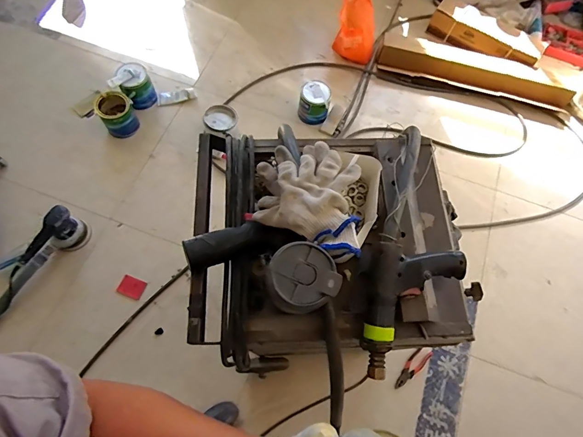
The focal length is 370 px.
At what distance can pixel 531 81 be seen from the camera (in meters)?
1.921

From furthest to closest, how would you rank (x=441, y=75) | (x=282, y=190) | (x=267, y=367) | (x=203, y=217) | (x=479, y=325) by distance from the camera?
(x=441, y=75), (x=479, y=325), (x=267, y=367), (x=203, y=217), (x=282, y=190)

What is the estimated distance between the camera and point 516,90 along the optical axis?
6.417 ft

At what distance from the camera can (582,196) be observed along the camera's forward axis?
5.936 feet

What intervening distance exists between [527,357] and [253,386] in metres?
1.153

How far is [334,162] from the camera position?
1.916 feet

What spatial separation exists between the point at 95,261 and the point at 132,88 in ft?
2.656

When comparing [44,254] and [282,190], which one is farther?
[44,254]

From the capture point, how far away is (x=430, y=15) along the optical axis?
217.4 centimetres

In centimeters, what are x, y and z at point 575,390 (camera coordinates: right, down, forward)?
(118.9, 72.1, 153.1)

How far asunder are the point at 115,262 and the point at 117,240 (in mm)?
98

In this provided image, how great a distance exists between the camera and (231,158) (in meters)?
0.675

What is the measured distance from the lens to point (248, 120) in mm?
1902

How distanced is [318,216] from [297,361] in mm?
1074

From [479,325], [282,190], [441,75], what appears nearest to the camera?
[282,190]

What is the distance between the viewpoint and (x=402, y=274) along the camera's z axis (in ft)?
1.869

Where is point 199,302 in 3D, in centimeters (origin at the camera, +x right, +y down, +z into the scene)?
(-14.5, 13.3, 57.7)

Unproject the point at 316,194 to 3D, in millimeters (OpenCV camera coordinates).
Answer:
(37, -36, 544)

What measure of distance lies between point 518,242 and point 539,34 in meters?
1.393

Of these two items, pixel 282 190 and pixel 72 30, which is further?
pixel 72 30

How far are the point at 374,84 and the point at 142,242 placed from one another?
1470 mm

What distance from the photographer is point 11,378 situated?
0.303 metres

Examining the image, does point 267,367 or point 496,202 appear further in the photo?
point 496,202
